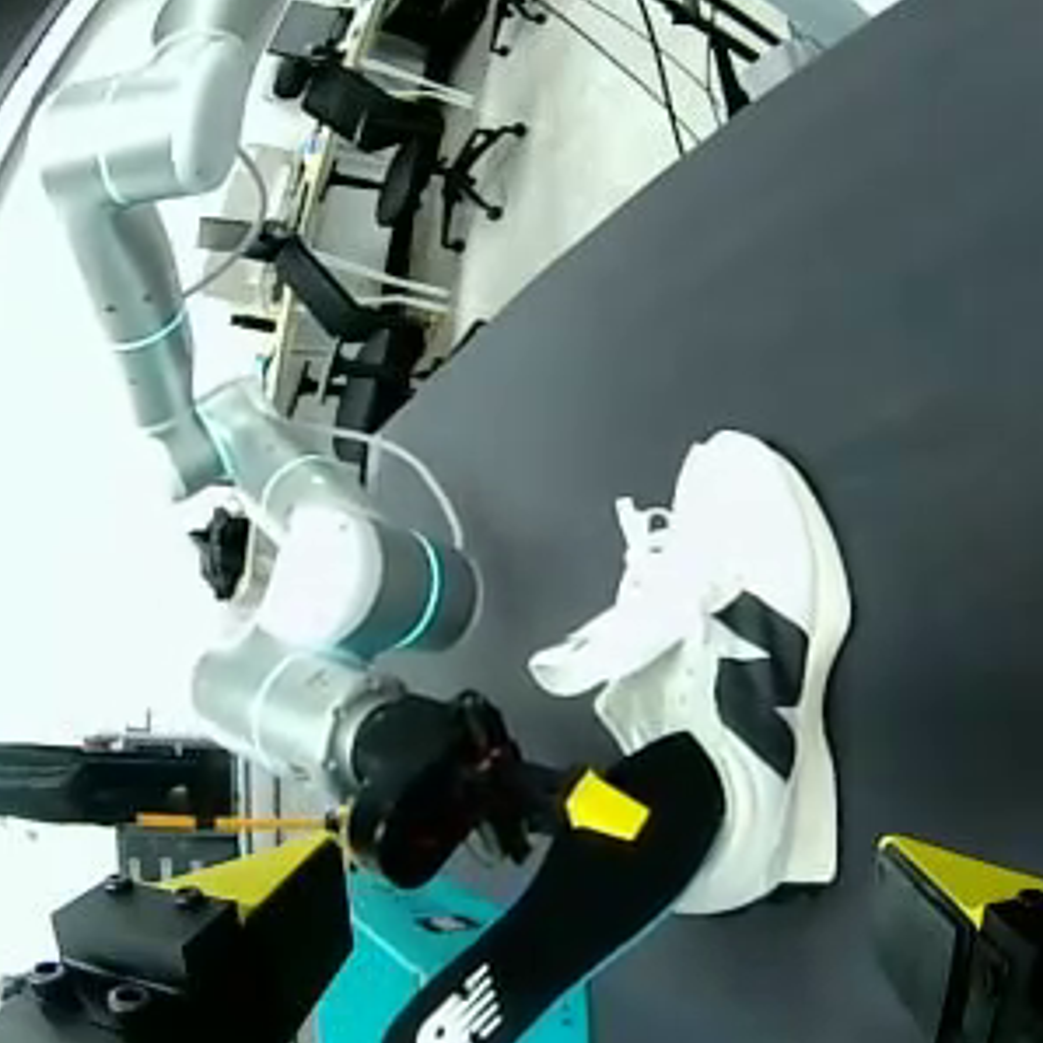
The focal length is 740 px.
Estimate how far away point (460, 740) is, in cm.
41.0
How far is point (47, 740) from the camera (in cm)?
242.4
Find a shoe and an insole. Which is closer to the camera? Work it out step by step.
Shoe: at (715, 642), depth ~ 39.3 cm
Insole: at (607, 883), depth ~ 34.8 cm
Depths: 34.8 < 39.3
Closer to the camera: insole
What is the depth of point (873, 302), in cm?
42.3
